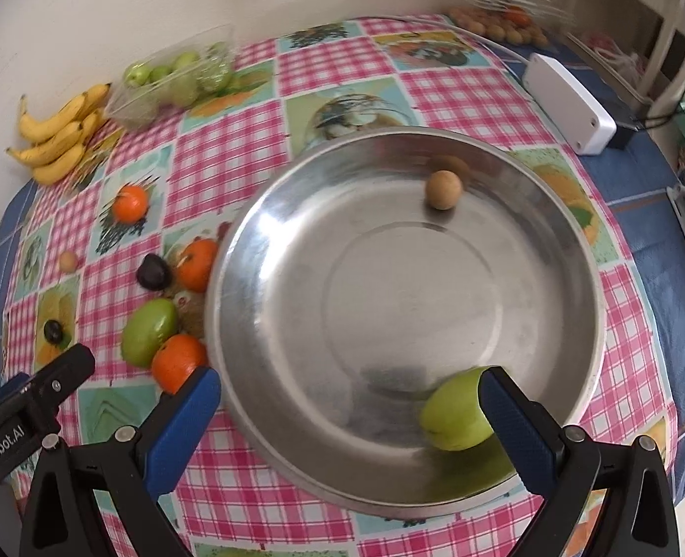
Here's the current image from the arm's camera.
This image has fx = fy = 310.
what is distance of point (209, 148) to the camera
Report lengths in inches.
10.2 inches

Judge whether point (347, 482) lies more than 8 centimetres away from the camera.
yep

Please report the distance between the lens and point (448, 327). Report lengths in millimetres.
172 millimetres

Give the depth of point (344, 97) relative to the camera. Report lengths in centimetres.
25.6 centimetres

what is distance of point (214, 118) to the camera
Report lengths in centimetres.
27.7 centimetres

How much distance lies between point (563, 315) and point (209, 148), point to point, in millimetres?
325 millimetres

